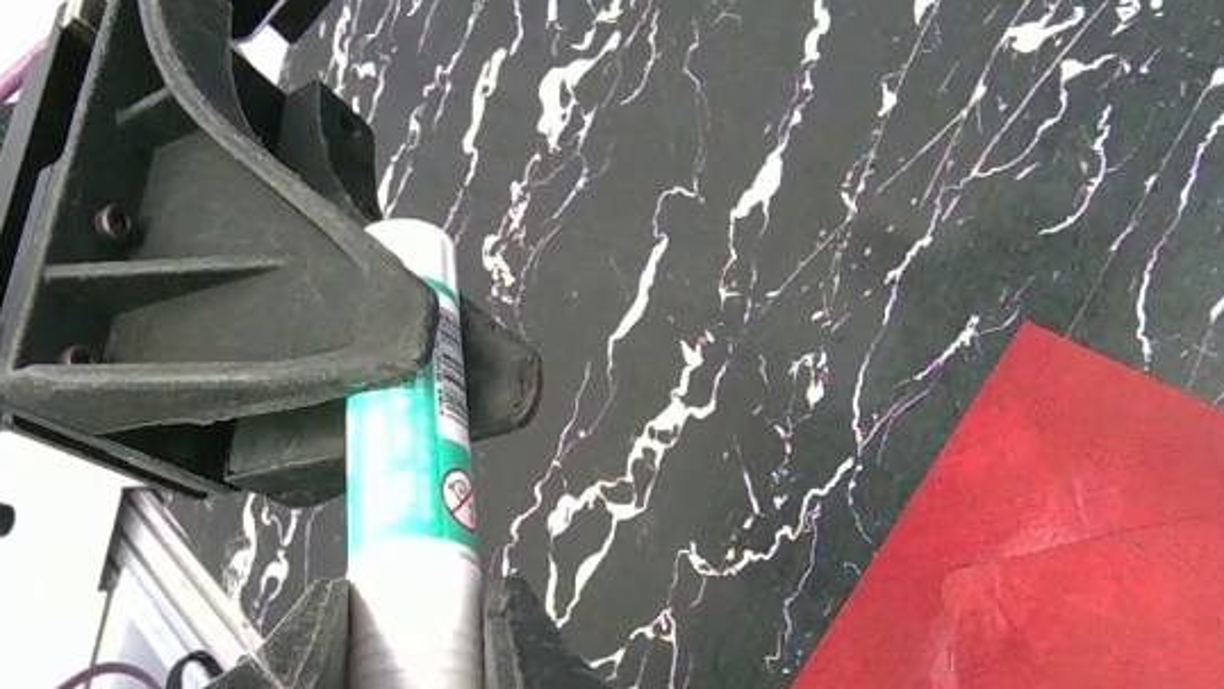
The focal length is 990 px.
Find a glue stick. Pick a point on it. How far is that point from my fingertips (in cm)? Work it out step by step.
Where the fingertips would meet: pixel (420, 597), depth ≈ 14.9 cm
Glue stick: pixel (408, 424), depth ≈ 14.9 cm
Forward = object depth - fingertip depth = 14.9 - 14.9 = 0.0 cm
Right of the fingertips ≈ -0.2 cm
Down from the fingertips ≈ -2.6 cm
Distance = √(forward² + right² + down²) = √(0.0² + (-0.2)² + (-2.6)²) = 2.6 cm
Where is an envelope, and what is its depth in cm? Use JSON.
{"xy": [1131, 555], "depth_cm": 28.4}
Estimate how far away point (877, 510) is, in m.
0.342
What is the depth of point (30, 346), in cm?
17.2
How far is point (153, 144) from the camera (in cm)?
19.2
